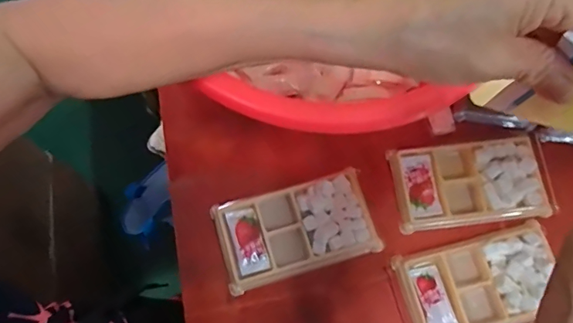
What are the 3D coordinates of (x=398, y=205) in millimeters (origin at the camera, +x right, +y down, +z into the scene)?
(102, 40, 416)

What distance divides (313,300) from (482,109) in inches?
9.38

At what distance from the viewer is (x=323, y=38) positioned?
209 mm

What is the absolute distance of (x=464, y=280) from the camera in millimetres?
394

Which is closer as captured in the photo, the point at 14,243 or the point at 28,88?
the point at 28,88

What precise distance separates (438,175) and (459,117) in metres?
0.065

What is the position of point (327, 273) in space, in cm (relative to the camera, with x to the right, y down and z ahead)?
(3.6, 9.8, 40.1)

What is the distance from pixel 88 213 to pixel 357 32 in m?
0.884

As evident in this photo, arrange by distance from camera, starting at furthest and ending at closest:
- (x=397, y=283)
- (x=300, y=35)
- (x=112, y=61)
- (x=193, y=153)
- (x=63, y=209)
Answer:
(x=63, y=209)
(x=193, y=153)
(x=397, y=283)
(x=112, y=61)
(x=300, y=35)

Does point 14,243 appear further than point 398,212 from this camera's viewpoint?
Yes

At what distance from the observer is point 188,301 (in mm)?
392

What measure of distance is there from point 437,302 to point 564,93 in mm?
228

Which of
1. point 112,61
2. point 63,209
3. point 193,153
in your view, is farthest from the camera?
point 63,209

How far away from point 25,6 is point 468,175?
0.368 meters

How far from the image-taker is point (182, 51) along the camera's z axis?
24.6cm

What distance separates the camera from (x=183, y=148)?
434 millimetres

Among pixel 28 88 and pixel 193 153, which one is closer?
pixel 28 88

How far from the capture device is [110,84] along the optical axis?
0.271 m

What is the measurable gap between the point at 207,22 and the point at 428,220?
27.5 centimetres

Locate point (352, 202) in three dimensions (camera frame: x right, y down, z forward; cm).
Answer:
(5.9, 3.7, 41.0)

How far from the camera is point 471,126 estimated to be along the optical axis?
0.435 metres

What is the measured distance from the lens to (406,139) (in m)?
0.435

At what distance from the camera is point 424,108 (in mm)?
322
